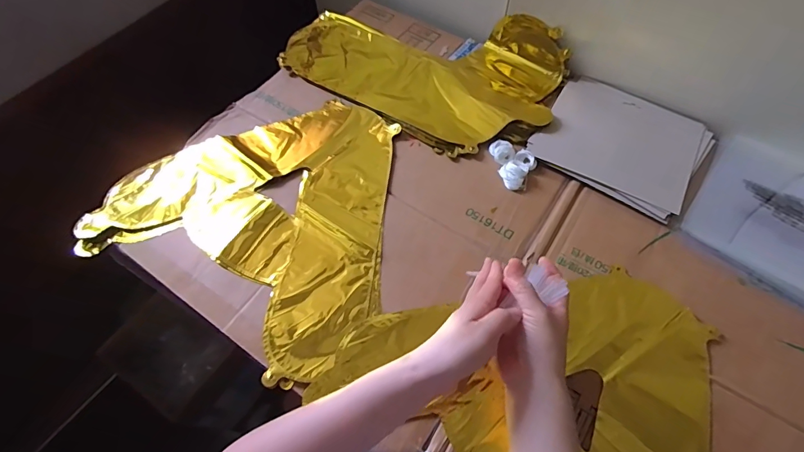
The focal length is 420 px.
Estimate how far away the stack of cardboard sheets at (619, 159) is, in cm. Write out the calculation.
Edges: (552, 106), (690, 178)
Actual span ≈ 21.0 cm
Apparent span = √((690 - 552)² + (178 - 106)²) = 156 px
Distance = focal length × actual span / apparent span = 420 × 21.0 / 156 = 56.5 cm
